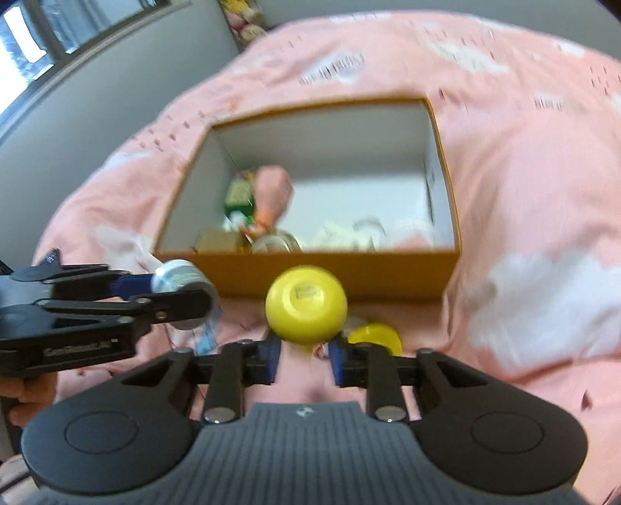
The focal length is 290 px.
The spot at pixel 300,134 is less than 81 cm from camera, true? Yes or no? Yes
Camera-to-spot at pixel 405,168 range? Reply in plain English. Roughly 38.0 cm from the viewpoint.
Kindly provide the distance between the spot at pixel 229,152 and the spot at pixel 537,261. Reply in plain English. The distance is about 42.2 cm.
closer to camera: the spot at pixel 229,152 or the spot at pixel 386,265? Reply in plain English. the spot at pixel 386,265
